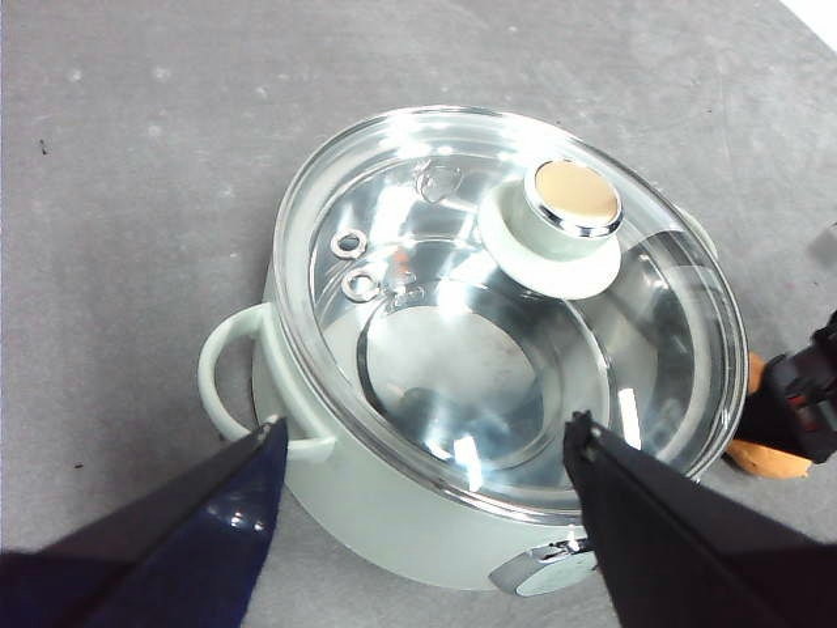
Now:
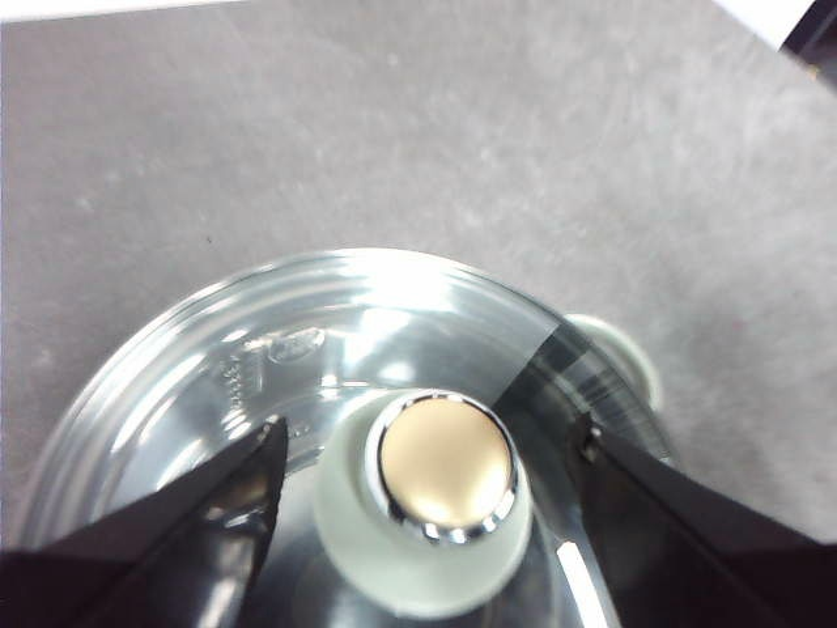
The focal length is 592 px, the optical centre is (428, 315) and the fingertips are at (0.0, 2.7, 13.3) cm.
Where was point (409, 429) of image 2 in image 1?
[554, 173]
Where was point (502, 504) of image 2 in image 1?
[615, 222]
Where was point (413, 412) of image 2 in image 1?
[557, 166]
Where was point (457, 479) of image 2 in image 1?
[586, 204]
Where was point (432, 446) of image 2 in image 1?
[569, 185]
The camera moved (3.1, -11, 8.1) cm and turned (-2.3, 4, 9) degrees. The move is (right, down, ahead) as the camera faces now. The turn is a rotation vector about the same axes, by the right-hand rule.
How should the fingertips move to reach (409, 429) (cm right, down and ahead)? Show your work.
Match in image 1: (554, 173)
Lens distortion: small
Corrected for the turn = (554, 173) rotated by (2.3, -4, -9) degrees = (487, 135)
Disparity in y = 135 − 429 = -294 px
Pixels from centre = 135 − 315 = -180 px
Depth = (focal length × move down − pixels from centre × move ahead) / disparity = (592 × (-11) − (-180) × 8.1) / (-294) = (-6512 − (-1458)) / (-294) = -5054 / (-294) = 17.2 cm
Right of the camera = (x − centre x) × depth / focal length = (409 − 428) × 17.2 / 592 = -0.6 cm
Down from the camera = (y − centre y) × depth / focal length = (429 − 315) × 17.2 / 592 = 3.3 cm
Offset = (right, down, depth) − fingertips = (-0.6, 3.3, 17.2) − (0.0, 2.7, 13.3) = (-0.6, 0.6, 3.9) cm
Between the fingers? no
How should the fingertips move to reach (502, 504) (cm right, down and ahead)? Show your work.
Match in image 1: (615, 222)
Lens distortion: small
Corrected for the turn = (615, 222) rotated by (2.3, -4, -9) degrees = (554, 175)
Disparity in y = 175 − 504 = -329 px
Pixels from centre = 175 − 315 = -140 px
Depth = (focal length × move down − pixels from centre × move ahead) / disparity = (592 × (-11) − (-140) × 8.1) / (-329) = (-6512 − (-1134)) / (-329) = -5378 / (-329) = 16.3 cm
Right of the camera = (x − centre x) × depth / focal length = (502 − 428) × 16.3 / 592 = 2.0 cm
Down from the camera = (y − centre y) × depth / focal length = (504 − 315) × 16.3 / 592 = 5.2 cm
Offset = (right, down, depth) − fingertips = (2.0, 5.2, 16.3) − (0.0, 2.7, 13.3) = (2.0, 2.5, 3.0) cm
Between the fingers? no
